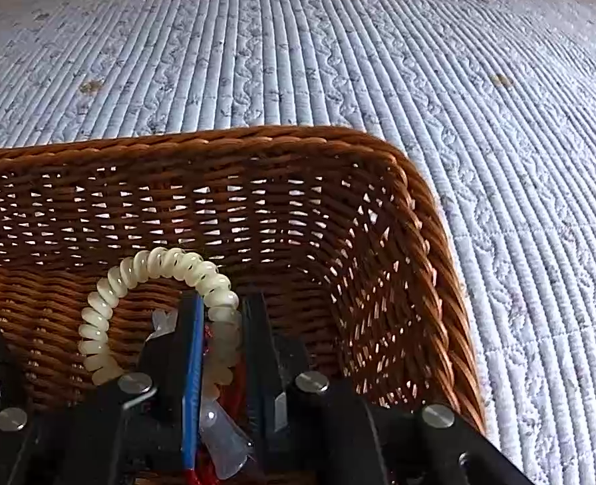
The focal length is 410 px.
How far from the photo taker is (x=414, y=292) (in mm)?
124

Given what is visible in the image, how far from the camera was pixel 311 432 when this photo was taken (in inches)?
3.03

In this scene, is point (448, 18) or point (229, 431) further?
point (448, 18)

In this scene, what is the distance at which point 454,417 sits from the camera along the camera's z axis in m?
0.075

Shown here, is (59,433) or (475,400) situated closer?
(59,433)

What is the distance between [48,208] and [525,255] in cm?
24.7

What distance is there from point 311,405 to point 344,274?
9.4 centimetres

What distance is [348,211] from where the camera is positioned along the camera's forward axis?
6.38 inches

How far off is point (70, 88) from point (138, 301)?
0.720ft

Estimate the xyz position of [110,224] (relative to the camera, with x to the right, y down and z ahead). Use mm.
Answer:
(-81, -7, 164)

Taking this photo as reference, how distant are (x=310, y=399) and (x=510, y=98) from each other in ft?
1.026

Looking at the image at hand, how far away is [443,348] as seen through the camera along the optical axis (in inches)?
4.29

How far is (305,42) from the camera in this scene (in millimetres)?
319

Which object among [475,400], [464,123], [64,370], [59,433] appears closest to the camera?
[59,433]

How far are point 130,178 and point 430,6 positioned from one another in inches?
15.72

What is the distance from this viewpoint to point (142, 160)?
0.148 metres

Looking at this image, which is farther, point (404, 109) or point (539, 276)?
point (404, 109)

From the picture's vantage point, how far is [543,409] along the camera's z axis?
15.7 centimetres

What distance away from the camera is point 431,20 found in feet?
1.193

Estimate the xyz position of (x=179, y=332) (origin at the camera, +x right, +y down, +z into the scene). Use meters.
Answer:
(-0.030, 0.023, 0.100)

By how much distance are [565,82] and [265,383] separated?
40.6cm

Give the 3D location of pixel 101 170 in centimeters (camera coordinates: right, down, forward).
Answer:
(-7.9, -2.8, 14.9)

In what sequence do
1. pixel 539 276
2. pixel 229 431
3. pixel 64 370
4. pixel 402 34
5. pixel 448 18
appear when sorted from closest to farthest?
pixel 229 431 < pixel 64 370 < pixel 539 276 < pixel 402 34 < pixel 448 18
